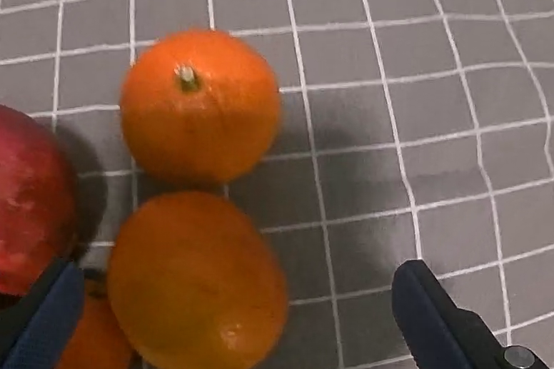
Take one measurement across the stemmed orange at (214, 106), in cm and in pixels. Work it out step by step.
True size ≈ 6.0 cm
Edges: (120, 104), (280, 108)
Size in the image = √((280 - 120)² + (108 - 104)²) = 160 px
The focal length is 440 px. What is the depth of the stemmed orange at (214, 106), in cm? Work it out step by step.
Distance from the camera = focal length × true size / size in the image = 440 × 6.0 / 160 = 16.5 cm
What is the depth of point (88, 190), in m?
0.19
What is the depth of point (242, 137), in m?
0.16
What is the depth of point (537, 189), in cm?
18.0
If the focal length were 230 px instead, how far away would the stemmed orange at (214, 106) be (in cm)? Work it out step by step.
Distance from the camera = focal length × true size / size in the image = 230 × 6.0 / 160 = 8.6 cm
